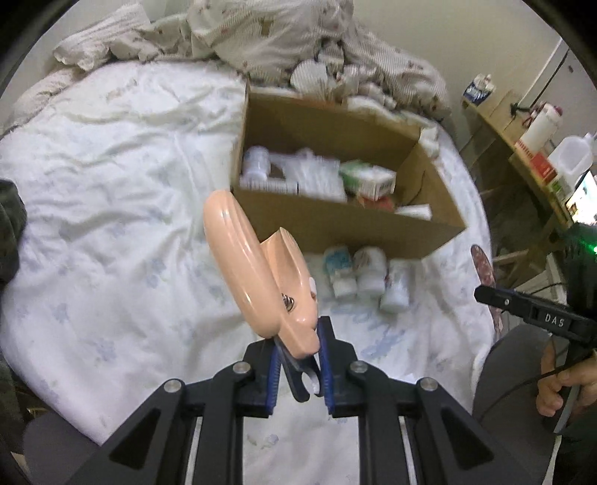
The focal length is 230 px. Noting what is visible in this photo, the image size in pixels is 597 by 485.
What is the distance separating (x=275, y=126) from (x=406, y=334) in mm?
329

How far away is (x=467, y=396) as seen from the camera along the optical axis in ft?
0.718

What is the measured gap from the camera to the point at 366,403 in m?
0.061

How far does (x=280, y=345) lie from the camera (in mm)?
95

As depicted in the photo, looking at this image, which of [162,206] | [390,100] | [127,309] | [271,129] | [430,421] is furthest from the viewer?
[390,100]

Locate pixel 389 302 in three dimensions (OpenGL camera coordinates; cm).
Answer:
(10.1, -4.5, -24.4)

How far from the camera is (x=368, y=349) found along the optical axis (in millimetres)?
229

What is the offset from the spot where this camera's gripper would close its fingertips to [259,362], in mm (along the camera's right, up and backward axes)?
(-16, -5, 45)

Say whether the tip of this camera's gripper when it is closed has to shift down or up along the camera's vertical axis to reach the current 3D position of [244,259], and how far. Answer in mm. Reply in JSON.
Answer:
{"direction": "up", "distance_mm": 36}

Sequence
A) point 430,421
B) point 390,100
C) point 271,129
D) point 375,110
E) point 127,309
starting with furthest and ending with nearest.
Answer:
point 390,100 > point 375,110 > point 271,129 > point 127,309 > point 430,421

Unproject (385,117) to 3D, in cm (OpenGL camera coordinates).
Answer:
(19.7, 33.2, -42.5)

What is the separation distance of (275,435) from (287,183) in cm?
25.0

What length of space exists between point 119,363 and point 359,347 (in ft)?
0.785

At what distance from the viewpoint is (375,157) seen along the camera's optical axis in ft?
1.162

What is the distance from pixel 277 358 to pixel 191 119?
16.83 inches

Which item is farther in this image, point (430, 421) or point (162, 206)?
point (162, 206)

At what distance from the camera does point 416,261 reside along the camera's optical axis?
1.043 ft

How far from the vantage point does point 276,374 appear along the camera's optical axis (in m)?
0.081

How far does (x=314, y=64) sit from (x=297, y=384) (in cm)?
65.3

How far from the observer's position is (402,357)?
23.4 cm

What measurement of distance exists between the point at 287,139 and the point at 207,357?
0.306 meters

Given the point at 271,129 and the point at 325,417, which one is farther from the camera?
the point at 271,129

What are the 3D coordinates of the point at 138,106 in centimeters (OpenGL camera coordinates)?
(-36.4, 35.0, -33.2)

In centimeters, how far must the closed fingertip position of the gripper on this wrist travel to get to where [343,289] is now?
11.8

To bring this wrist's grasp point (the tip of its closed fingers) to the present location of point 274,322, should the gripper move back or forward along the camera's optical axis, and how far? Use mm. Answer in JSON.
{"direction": "back", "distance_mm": 40}

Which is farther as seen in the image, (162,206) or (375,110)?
(375,110)

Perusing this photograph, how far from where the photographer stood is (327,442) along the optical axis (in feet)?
0.542
